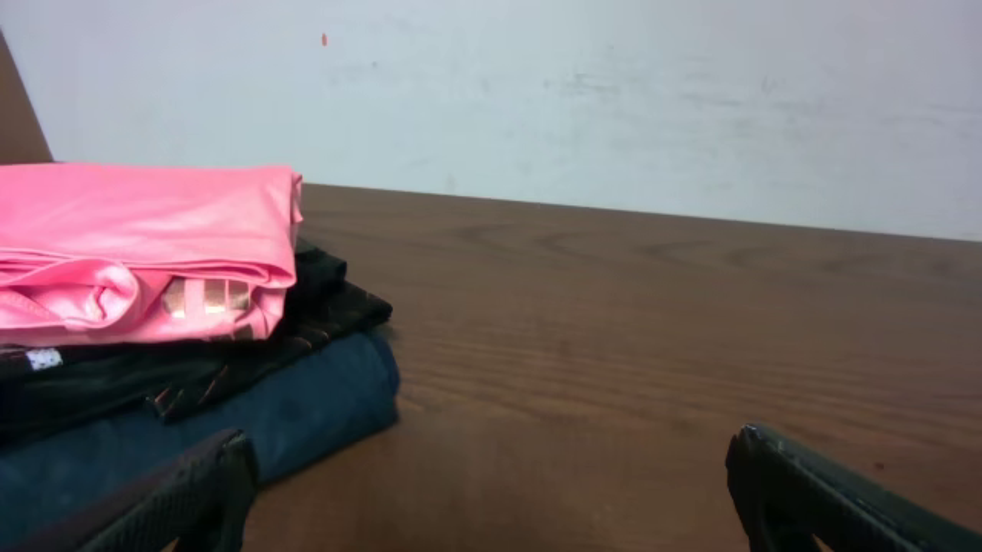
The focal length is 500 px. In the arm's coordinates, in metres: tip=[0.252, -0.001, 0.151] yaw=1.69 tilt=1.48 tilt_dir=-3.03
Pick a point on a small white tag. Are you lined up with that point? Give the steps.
Small white tag: pixel (43, 358)
Going straight down, the gripper lands: below the image
Gap right in the image ≈ -0.178 m
Gap up in the image ≈ 0.092 m
Image right, in the arm's axes = (cos(yaw), sin(yaw)) = (cos(1.69), sin(1.69)) = (-0.119, 0.993)
Image up, in the arm's axes = (-sin(yaw), cos(yaw)) = (-0.993, -0.119)
Move = gap right × image right + gap up × image up = -0.178 × (-0.119, 0.993) + 0.092 × (-0.993, -0.119) = (-0.070, -0.188) m
New position = tip + move = (0.252, -0.001) + (-0.070, -0.188) = (0.182, -0.189) m
Distance to move = √((-0.070)² + (-0.188)²) = 0.201 m
Lined up (within 0.02 m)? 0.201 ≥ 0.02, so no
